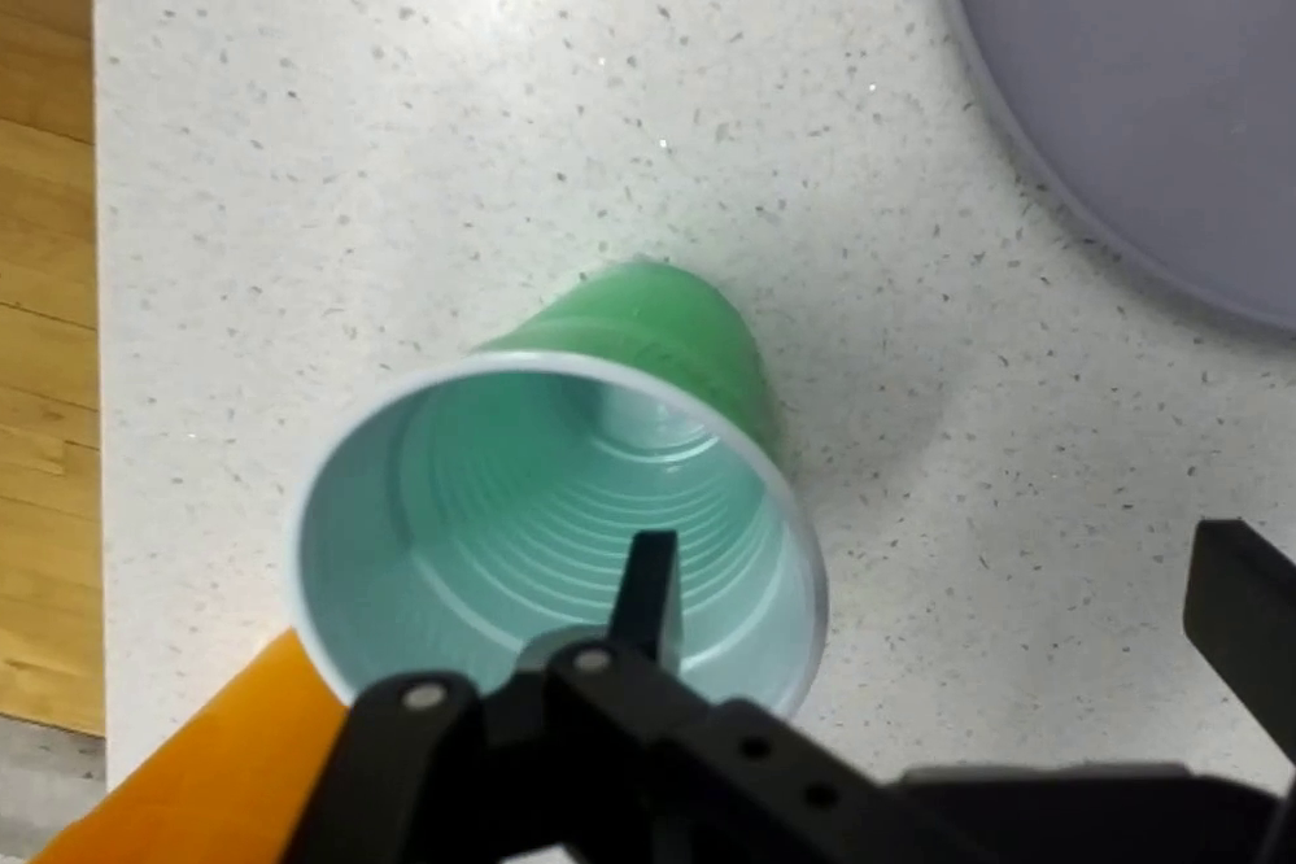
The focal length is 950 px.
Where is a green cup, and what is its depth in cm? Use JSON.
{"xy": [584, 436], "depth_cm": 26.7}
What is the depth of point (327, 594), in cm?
16.7
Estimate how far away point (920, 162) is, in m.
0.24
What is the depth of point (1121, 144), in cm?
23.0
